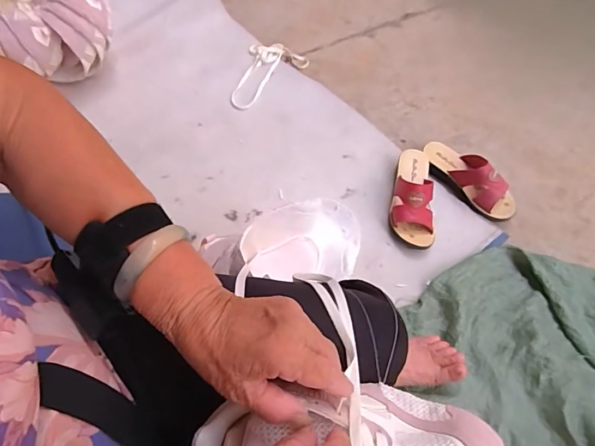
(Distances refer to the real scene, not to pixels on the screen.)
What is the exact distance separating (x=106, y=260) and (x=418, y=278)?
67.9 cm

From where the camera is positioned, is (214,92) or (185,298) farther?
(214,92)

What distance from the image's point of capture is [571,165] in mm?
1019

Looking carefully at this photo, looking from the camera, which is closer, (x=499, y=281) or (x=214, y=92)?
(x=499, y=281)

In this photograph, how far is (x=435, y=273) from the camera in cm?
85.2

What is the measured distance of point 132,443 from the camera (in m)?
0.309

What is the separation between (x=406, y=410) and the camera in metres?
0.324

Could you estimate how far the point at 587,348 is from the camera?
791 millimetres

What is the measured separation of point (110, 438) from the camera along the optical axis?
0.283 meters

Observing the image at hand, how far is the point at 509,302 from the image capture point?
839mm

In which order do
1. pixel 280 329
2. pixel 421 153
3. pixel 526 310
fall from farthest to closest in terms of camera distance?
pixel 421 153
pixel 526 310
pixel 280 329

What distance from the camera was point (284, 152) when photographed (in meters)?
0.973

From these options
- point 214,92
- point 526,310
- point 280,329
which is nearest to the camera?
point 280,329

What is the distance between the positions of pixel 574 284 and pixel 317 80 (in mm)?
729

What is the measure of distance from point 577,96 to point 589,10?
0.388m

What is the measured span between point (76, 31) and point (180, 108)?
0.868 feet

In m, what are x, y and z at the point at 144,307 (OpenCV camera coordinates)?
(-0.101, 0.056, 0.270)

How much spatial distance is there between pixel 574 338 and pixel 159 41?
1.161m

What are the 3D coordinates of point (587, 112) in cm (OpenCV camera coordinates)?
(69.5, -26.0, 110.9)

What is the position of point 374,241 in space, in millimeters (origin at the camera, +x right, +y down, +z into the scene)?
(156, 42, 889)

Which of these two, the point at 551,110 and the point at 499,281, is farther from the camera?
the point at 551,110

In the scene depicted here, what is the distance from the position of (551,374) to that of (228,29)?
1.079 metres

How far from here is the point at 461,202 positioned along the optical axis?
0.938 m
